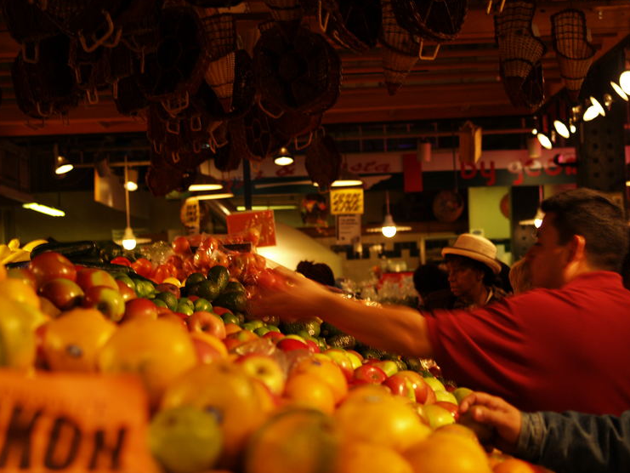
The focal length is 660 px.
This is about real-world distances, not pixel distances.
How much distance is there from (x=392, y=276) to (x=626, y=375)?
9118 mm

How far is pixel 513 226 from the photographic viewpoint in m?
11.8

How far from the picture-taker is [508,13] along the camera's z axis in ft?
12.8

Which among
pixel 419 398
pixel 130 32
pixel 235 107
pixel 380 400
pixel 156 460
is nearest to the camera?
pixel 156 460

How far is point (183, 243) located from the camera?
5097 millimetres

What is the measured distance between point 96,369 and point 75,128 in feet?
22.6

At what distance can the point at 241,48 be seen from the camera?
4325mm

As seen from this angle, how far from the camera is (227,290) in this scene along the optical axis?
3.81 metres

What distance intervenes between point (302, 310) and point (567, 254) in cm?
90

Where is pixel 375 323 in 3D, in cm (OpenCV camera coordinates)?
(18, 26, 194)

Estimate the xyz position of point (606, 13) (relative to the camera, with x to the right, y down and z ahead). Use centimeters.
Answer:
(226, -173, 515)

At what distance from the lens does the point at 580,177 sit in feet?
24.9

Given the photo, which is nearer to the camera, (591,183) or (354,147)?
(591,183)

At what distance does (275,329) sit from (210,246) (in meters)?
1.98

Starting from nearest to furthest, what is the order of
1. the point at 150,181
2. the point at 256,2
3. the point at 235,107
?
1. the point at 235,107
2. the point at 256,2
3. the point at 150,181

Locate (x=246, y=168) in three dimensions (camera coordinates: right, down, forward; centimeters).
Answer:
(-89, -88, 856)

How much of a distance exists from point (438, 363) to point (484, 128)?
32.9 feet

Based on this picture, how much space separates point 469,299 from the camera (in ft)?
15.9

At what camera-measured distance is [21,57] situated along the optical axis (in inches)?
139

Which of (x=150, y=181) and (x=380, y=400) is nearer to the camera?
(x=380, y=400)

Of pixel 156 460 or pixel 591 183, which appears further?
pixel 591 183

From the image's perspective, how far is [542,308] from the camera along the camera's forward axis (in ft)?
6.26

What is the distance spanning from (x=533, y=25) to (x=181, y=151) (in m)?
2.65
